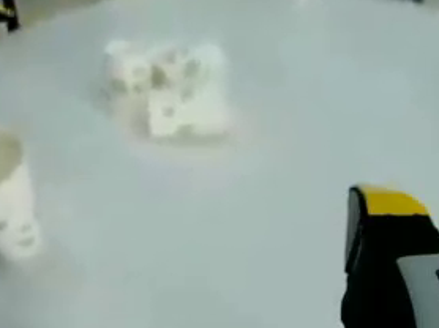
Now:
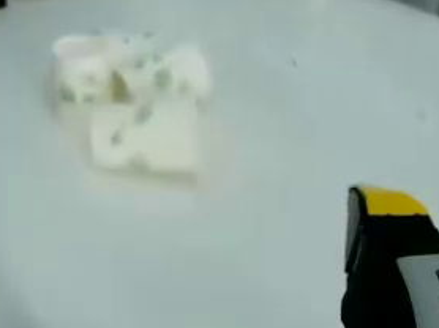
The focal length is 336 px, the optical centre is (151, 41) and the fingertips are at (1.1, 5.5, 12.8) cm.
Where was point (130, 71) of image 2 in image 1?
[166, 64]
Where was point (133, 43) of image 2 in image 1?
[158, 45]
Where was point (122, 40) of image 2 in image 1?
[148, 43]
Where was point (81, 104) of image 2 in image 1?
[131, 93]
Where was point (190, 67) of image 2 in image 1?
[213, 57]
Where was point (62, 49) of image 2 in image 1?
[113, 50]
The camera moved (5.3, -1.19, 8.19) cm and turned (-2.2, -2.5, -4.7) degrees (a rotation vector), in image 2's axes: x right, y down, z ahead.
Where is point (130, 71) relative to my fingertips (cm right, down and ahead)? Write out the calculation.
Match in image 1: (166, 64)
Lens distortion: small
Without the rotation = (166, 64) rotated by (2.2, 2.5, 4.7) degrees = (179, 53)
Shift in x = 179 - 130 = 49 px
Pixels from centre = 179 - 151 = 28 px
Depth = (focal length * move right - pixels from centre * move ahead) / shift = (336 * 5.3 - 28 * 8.19) / 49 = (1780.8 - 229.32) / 49 = 1551.48 / 49 = 31.7 cm
Right of the camera = (x - centre x) * depth / focal length = (130 - 151) * 31.7 / 336 = -2.0 cm
Down from the camera = (y - centre y) * depth / focal length = (71 - 41) * 31.7 / 336 = 2.8 cm
Offset = (right, down, depth) - fingertips = (-2.0, 2.8, 31.7) - (1.1, 5.5, 12.8) = (-3.1, -2.7, 18.9) cm
Between the fingers? no
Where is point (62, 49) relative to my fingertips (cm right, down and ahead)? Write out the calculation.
Match in image 1: (113, 50)
Lens distortion: small
Without the rotation = (113, 50) rotated by (2.2, 2.5, 4.7) degrees = (128, 35)
Shift in x = 128 - 62 = 66 px
Pixels from centre = 128 - 151 = -23 px
Depth = (focal length * move right - pixels from centre * move ahead) / shift = (336 * 5.3 - (-23) * 8.19) / 66 = (1780.8 - (-188.37)) / 66 = 1969.17 / 66 = 29.8 cm
Right of the camera ~ -8.1 cm
Down from the camera ~ 0.7 cm
Offset = (right, down, depth) - fingertips = (-8.1, 0.7, 29.8) - (1.1, 5.5, 12.8) = (-9.2, -4.8, 17.0) cm
Between the fingers? no
